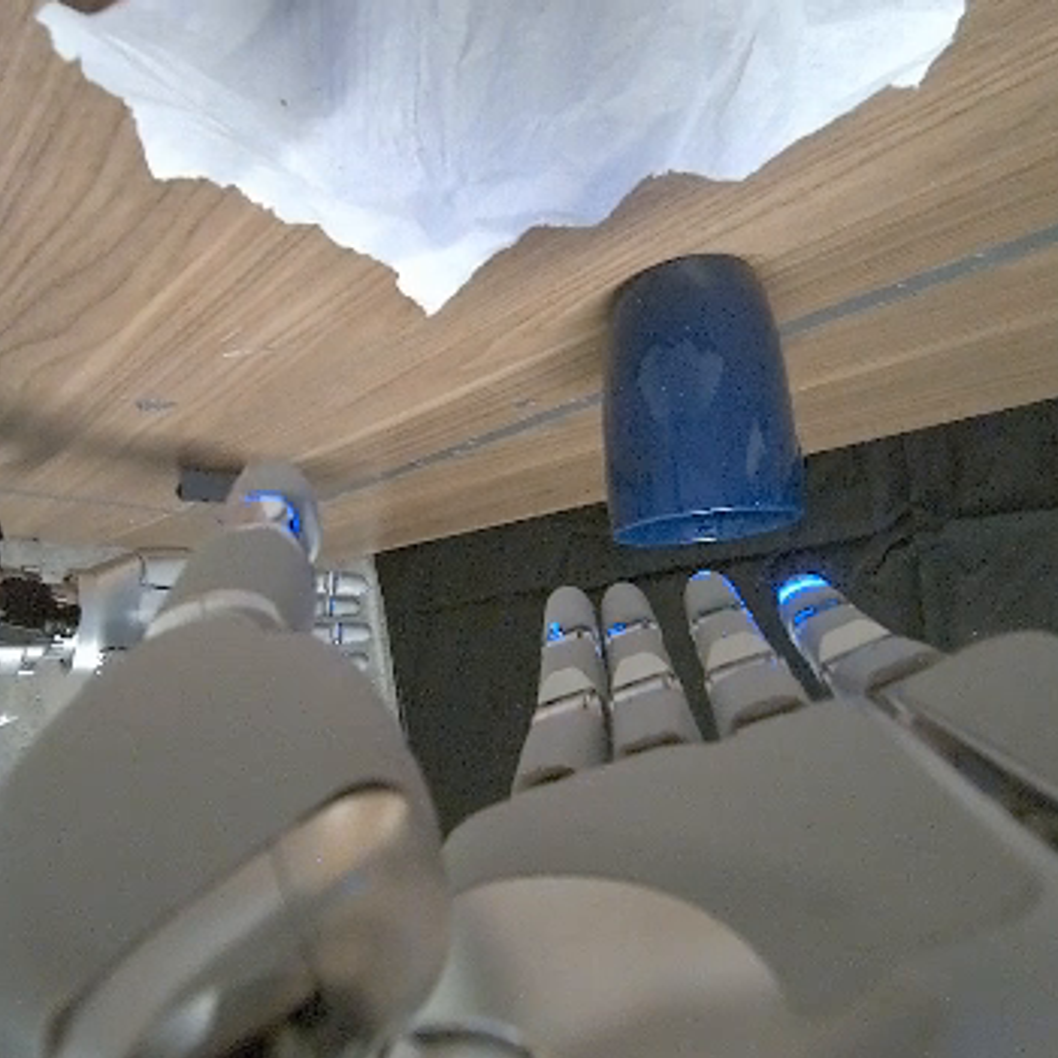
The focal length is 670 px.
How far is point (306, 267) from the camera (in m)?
0.279
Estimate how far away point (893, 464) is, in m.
0.624
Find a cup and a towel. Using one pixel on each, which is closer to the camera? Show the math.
Cup: pixel (702, 394), depth ~ 27.9 cm
Towel: pixel (500, 110), depth ~ 20.1 cm
Comparison: 20.1 < 27.9
Closer to the camera: towel
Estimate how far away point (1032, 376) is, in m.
0.442
